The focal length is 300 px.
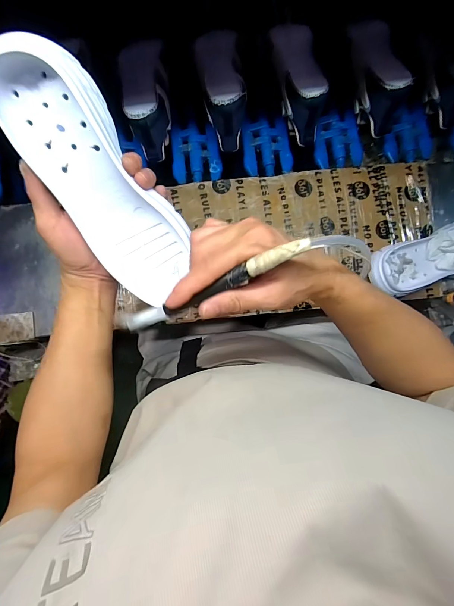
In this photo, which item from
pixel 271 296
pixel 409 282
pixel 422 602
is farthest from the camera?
pixel 409 282

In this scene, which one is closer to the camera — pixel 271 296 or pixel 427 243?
pixel 271 296

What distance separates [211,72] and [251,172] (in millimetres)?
172

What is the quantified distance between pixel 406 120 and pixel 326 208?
0.272 meters

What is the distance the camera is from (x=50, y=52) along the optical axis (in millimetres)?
226

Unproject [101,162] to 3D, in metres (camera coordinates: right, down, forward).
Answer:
(-0.118, -0.132, 0.279)

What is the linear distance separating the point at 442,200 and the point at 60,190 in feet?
2.052

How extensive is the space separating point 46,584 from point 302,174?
591mm

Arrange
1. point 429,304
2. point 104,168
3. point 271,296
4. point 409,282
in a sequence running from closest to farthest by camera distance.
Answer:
1. point 271,296
2. point 104,168
3. point 409,282
4. point 429,304

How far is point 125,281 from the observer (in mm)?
324

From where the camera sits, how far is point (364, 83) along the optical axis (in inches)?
21.01

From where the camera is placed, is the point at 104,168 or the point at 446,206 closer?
the point at 104,168

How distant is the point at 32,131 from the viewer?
25.9cm

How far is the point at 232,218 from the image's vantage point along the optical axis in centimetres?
52.7

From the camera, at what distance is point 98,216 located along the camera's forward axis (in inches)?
11.73

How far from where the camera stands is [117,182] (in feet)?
0.950

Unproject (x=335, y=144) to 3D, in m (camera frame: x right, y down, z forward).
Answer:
(0.214, -0.312, 0.584)

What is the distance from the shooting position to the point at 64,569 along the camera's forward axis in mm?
163

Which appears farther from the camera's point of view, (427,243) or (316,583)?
(427,243)

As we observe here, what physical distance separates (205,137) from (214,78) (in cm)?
9.8

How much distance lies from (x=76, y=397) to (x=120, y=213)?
0.205 meters

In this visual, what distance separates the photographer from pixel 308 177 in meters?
0.541

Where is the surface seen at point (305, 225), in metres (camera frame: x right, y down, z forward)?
(0.141, -0.139, 0.532)
